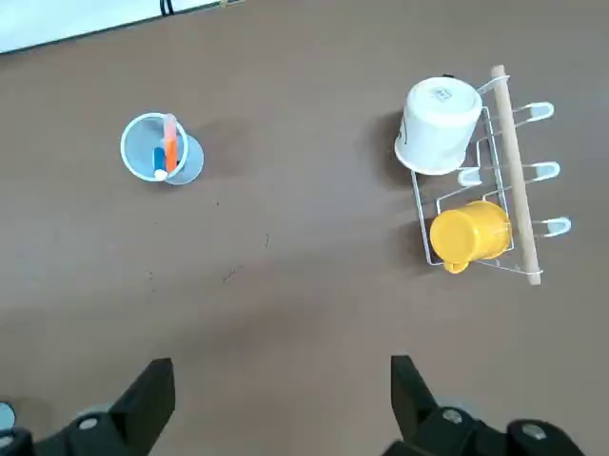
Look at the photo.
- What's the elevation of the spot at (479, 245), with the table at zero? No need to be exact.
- 6 in
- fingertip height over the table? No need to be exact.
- 17 in
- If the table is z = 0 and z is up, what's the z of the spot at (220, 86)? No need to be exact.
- 0 in
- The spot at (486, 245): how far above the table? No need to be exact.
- 6 in
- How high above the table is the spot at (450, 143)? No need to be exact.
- 5 in
